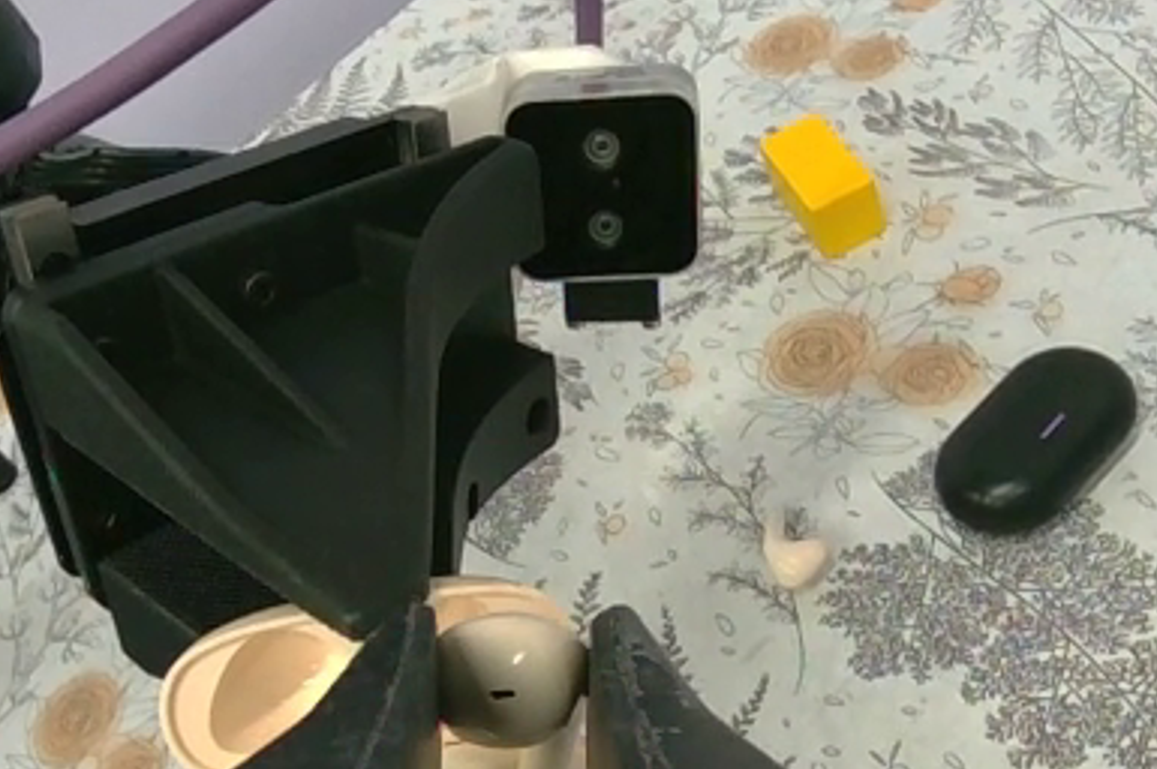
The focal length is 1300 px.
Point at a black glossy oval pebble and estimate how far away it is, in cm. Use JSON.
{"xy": [1044, 434], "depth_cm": 37.1}
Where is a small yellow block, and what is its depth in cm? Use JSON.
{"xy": [821, 178], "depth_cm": 46.6}
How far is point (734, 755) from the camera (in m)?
0.099
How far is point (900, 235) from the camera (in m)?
0.471
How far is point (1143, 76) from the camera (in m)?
0.470
